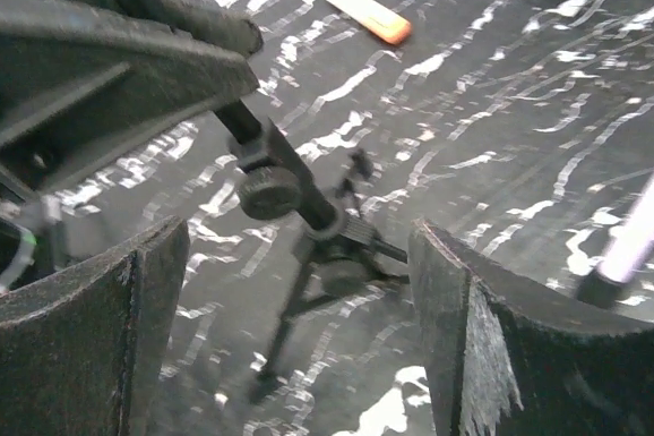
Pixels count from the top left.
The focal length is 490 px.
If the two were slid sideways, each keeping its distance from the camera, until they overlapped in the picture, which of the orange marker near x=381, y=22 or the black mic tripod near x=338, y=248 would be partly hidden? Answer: The orange marker.
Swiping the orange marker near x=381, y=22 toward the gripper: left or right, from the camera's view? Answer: Left.
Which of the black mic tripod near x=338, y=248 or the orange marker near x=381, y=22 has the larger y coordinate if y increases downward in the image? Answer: The black mic tripod.
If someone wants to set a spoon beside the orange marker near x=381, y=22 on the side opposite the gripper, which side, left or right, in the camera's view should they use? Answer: Right.
